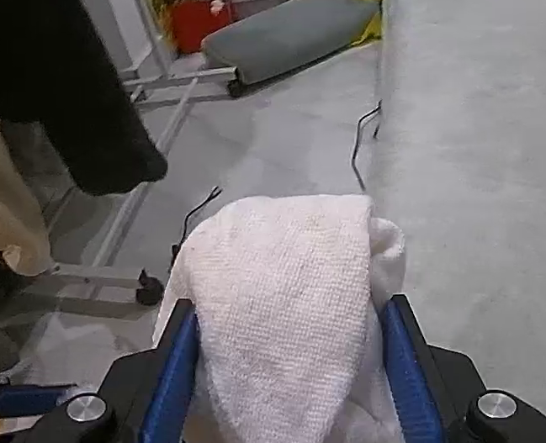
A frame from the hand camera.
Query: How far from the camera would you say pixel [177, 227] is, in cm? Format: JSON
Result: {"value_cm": 99.4}
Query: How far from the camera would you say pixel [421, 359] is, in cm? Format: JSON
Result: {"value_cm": 9.2}
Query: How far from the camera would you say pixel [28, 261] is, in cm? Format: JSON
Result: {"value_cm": 57.6}
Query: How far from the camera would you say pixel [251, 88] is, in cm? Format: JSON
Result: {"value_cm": 132.1}
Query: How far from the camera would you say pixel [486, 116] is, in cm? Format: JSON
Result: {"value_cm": 34.4}
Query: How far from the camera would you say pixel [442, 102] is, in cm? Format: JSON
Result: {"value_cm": 37.5}
